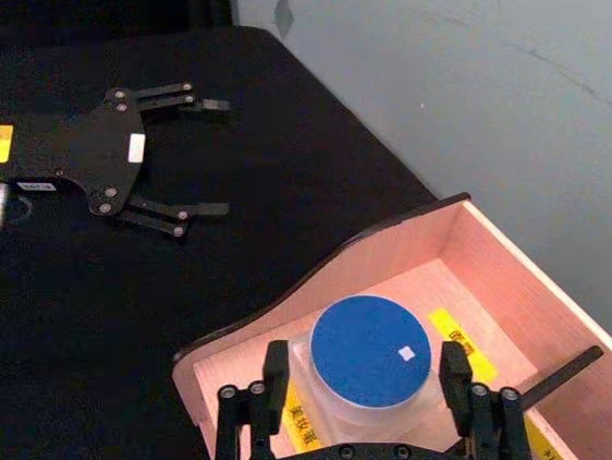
The blue lid is how far from the camera? Roughly is fine. Write numbers in words. -> Seven inches
Can you estimate how wide the blue lid actually is? Roughly is fine. Write numbers in words. -> Two inches
